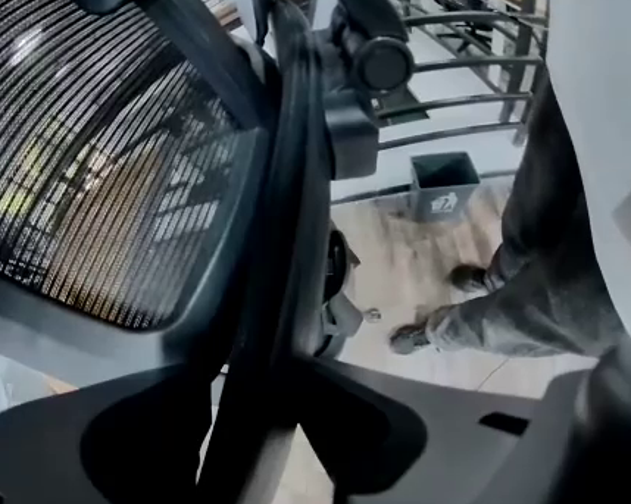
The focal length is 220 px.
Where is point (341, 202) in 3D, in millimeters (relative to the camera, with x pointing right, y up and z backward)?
(161, 293, -1326)

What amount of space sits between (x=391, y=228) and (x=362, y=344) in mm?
599

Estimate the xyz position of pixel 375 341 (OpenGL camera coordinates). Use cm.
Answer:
(29.3, -41.2, -101.6)

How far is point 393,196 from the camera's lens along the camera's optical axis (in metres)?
1.234

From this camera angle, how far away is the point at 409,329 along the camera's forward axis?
1011 millimetres

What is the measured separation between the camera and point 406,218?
3.856ft

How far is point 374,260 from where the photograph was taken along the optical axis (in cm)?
115.9

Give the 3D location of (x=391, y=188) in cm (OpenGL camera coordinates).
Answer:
(43.5, 35.0, -125.0)

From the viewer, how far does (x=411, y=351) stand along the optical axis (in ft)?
3.137

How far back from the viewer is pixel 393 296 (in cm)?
107.7

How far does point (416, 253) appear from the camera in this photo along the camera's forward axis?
3.636ft

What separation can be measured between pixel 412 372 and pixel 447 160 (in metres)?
0.937

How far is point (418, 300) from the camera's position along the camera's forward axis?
1039 mm

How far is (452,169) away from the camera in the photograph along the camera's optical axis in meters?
0.986
